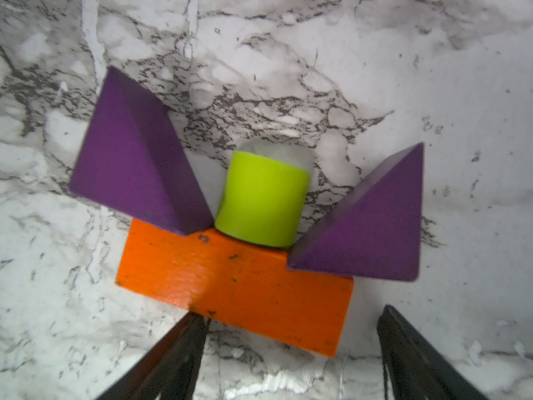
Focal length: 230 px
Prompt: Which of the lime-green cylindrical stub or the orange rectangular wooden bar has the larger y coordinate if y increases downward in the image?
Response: the orange rectangular wooden bar

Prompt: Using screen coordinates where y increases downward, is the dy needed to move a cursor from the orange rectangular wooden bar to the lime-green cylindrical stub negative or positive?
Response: negative

